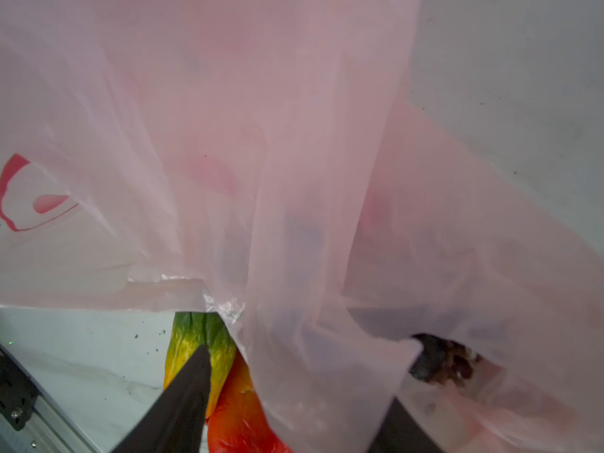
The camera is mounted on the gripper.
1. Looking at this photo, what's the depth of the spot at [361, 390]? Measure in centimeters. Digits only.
7.9
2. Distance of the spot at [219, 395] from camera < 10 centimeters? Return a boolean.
False
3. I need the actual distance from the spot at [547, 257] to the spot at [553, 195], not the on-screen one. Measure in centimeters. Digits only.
4.0
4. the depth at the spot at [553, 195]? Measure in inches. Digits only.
7.6
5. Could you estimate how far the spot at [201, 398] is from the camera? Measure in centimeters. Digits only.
8.3
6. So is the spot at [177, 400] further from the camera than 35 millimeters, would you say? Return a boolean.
True
